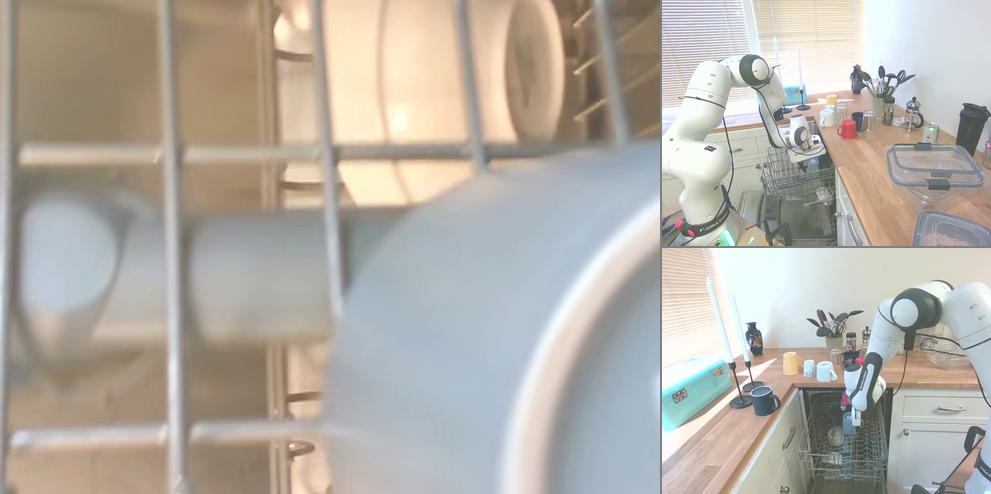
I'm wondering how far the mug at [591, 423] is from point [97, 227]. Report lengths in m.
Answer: 0.128 m
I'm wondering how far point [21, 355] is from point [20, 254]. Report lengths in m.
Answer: 0.020 m
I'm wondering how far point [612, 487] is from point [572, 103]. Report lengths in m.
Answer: 0.511 m
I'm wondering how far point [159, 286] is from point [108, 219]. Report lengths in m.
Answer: 0.018 m
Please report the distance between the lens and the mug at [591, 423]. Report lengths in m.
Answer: 0.101 m
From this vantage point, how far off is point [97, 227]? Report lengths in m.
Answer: 0.206 m
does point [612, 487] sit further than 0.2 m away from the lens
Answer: no
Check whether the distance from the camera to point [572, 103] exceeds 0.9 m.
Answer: no
